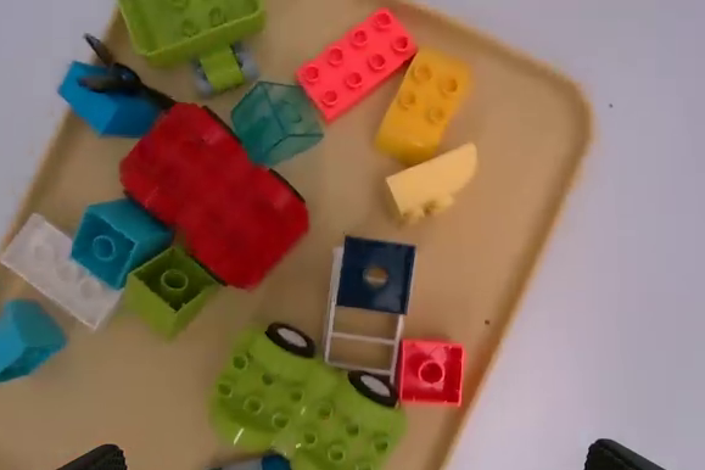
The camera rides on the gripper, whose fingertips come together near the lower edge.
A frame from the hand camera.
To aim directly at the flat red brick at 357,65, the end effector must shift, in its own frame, up.
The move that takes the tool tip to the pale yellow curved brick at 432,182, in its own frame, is 38mm to the right, 19mm up and 169mm forward.
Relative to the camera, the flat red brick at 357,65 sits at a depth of 255mm.
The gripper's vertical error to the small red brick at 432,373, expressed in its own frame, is 70mm down.
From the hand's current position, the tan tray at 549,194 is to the right.
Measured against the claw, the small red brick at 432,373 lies right.
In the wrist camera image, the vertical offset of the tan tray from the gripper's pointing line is 8mm up.
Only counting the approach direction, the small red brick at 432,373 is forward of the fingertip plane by 133mm.
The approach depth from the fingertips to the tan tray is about 193mm.
